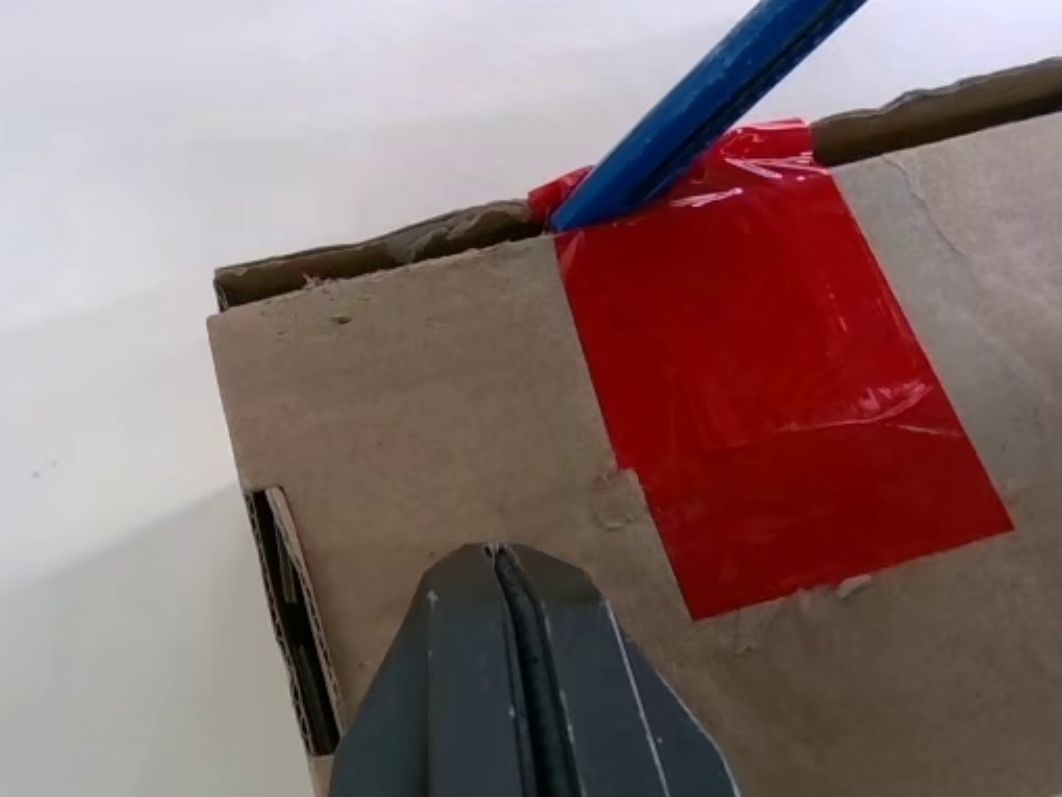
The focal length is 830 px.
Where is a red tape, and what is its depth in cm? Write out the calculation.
Location: (758, 407)
Edge pixels: (669, 203), (854, 574)
Size in the image = √((854 - 669)² + (574 - 203)²) = 415 px
True size ≈ 5.6 cm
Depth = focal length × true size / size in the image = 830 × 5.6 / 415 = 11.2 cm
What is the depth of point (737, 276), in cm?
11.4
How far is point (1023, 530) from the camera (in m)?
0.105
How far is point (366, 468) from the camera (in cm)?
10.7
